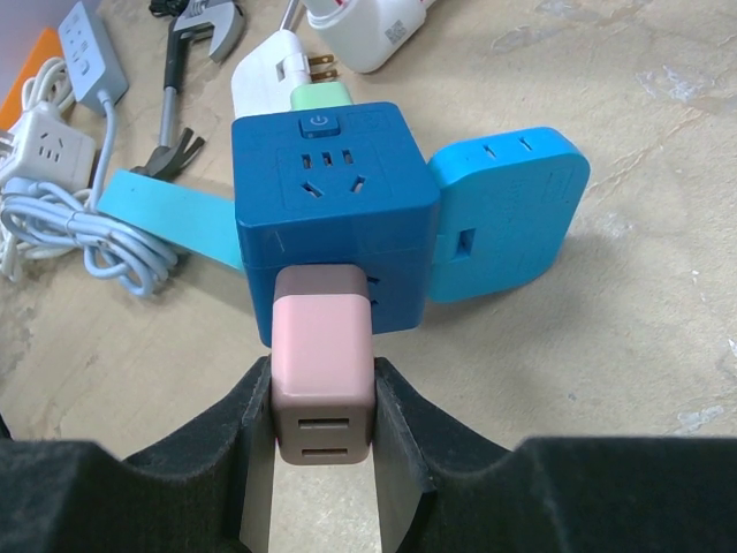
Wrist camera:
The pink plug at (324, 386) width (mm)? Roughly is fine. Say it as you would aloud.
Twenty-five millimetres
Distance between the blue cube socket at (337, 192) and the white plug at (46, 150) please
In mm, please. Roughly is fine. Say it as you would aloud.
Three hundred seventy-one millimetres
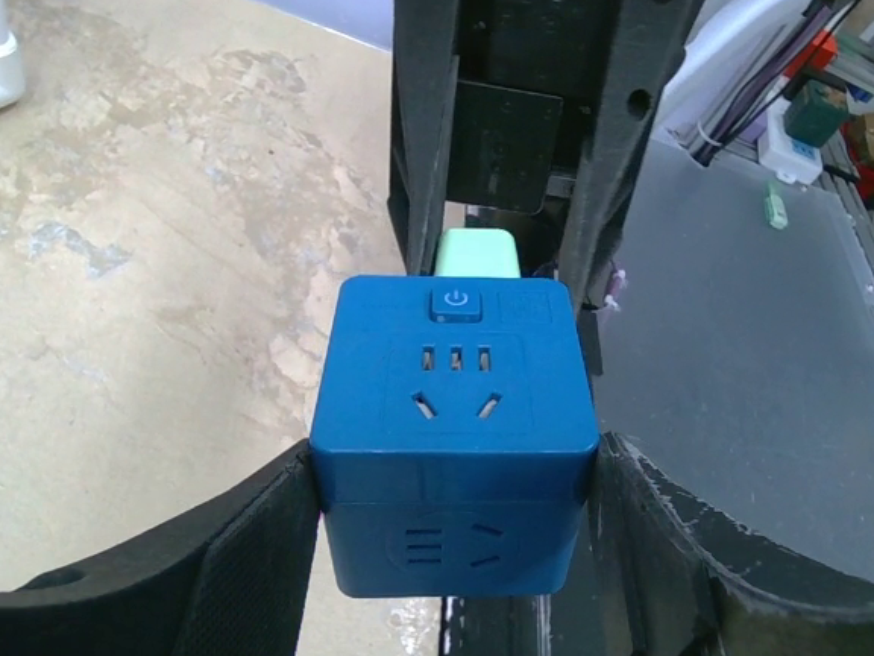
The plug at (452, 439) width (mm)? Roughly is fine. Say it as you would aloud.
Fifty-seven millimetres
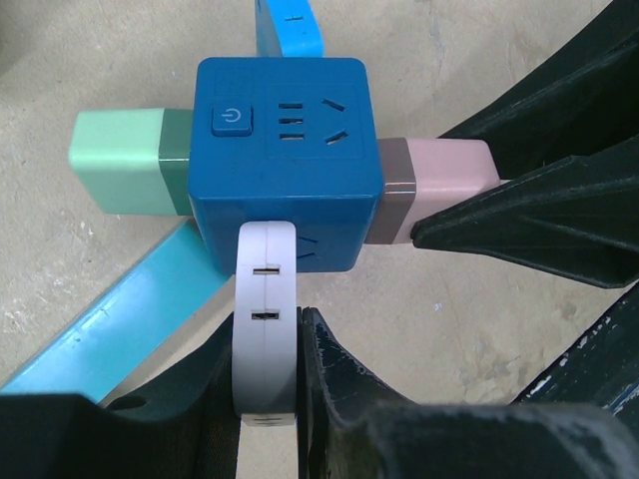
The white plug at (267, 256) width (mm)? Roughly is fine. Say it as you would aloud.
Sixteen millimetres
